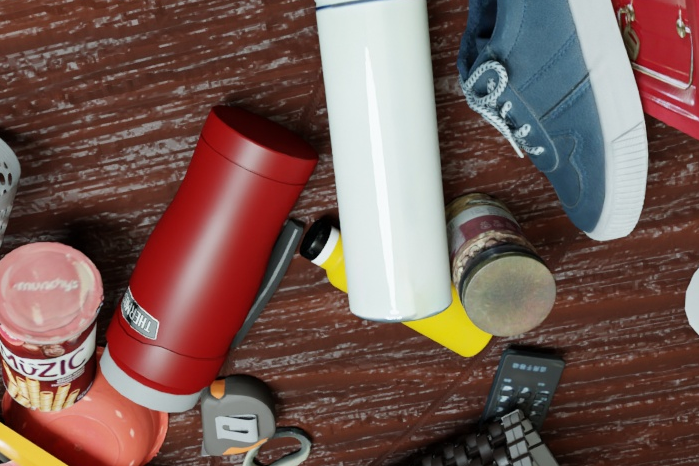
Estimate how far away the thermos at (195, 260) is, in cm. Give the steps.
Edge pixels: (273, 120), (135, 403)
Actual span across the view ~ 21.4 cm
Apparent span = sqrt((273 - 135)**2 + (403 - 120)**2) = 315 px
Focal length ~ 920 px
Depth = focal length * actual span / apparent span = 920 * 21.4 / 315 = 62.5 cm
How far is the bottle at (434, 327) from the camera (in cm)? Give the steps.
Edge pixels: (304, 238), (489, 342)
Actual span across the view ~ 14.8 cm
Apparent span = sqrt((489 - 304)**2 + (342 - 238)**2) = 212 px
Depth = focal length * actual span / apparent span = 920 * 14.8 / 212 = 64.2 cm
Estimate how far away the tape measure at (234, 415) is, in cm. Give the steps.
Edge pixels: (237, 374), (237, 454)
Actual span across the view ~ 6.1 cm
Apparent span = 454 - 374 = 80 px
Depth = focal length * actual span / apparent span = 920 * 6.1 / 80 = 70.2 cm
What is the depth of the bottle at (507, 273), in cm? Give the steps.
Edge pixels: (449, 204), (532, 329)
Actual span across the view ~ 9.8 cm
Apparent span = sqrt((532 - 449)**2 + (329 - 204)**2) = 150 px
Depth = focal length * actual span / apparent span = 920 * 9.8 / 150 = 60.1 cm
